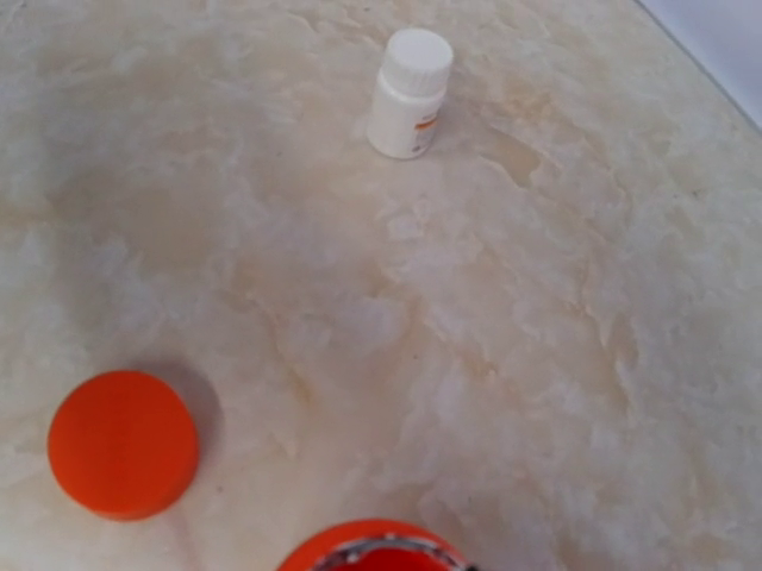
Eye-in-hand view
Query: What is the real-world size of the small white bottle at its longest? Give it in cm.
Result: 6.3
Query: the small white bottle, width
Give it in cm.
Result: 3.0
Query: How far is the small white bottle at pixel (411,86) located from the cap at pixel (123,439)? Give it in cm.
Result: 18.3
